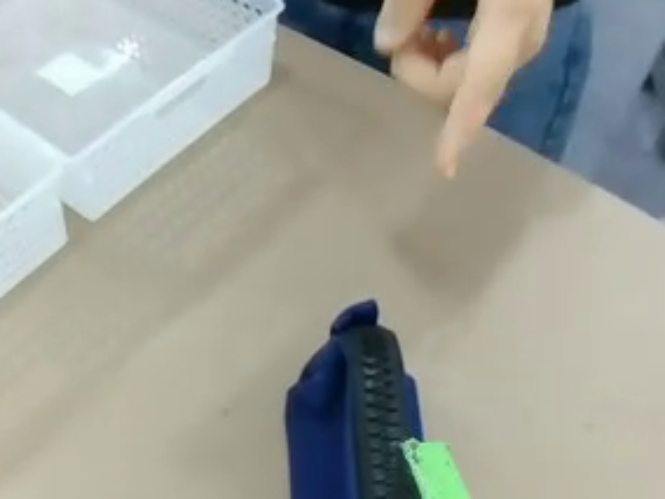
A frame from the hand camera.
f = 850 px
Using depth, how far is point column 94, row 392 from point column 85, row 251? (Unit: metres)
0.111 metres.

Using depth, how far is point column 546, row 197 from point column 174, row 434? (Unit: metres)
0.308 metres.

Using depth, how far is point column 642, row 286 from point column 338, row 286? (Unit: metres)
0.207 metres.

What distance is point column 338, row 286 from the camera at? (Unit: metres)
0.560 metres.

Quick sanity check: point column 94, row 392 more than 0.7 metres out from the camera? (Y/N)
N.

Which object has the greater depth, point column 174, row 434 or point column 85, row 251?
Point column 85, row 251.

